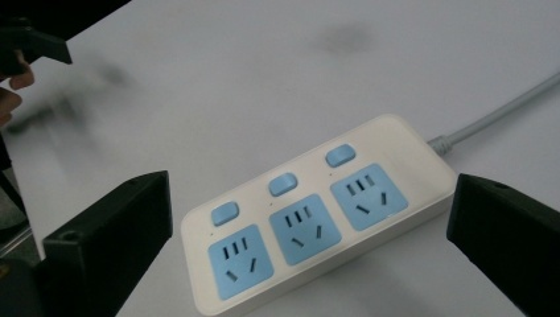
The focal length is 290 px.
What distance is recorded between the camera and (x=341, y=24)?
308 millimetres

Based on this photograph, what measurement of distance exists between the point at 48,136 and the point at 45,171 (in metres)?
0.059

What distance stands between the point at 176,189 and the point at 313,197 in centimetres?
13.0

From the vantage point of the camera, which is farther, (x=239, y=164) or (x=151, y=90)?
(x=151, y=90)

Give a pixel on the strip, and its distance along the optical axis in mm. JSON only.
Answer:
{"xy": [317, 211], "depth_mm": 171}

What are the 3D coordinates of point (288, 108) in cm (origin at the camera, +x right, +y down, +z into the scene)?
(0.8, -4.5, 26.2)

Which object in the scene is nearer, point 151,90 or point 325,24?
point 325,24

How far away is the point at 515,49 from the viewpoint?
0.753 ft

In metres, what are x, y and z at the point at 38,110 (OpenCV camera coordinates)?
(-0.327, -0.065, 0.388)

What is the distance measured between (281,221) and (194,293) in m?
0.065

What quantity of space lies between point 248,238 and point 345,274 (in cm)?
6.3

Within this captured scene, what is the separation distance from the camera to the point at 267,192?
188 millimetres

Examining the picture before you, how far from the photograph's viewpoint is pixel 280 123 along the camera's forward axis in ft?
0.837

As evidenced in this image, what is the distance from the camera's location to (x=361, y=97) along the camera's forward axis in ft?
0.809

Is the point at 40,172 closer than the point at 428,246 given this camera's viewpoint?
No

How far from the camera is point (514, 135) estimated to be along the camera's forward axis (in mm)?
193

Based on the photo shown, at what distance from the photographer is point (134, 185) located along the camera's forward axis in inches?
3.21

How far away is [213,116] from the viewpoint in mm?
284
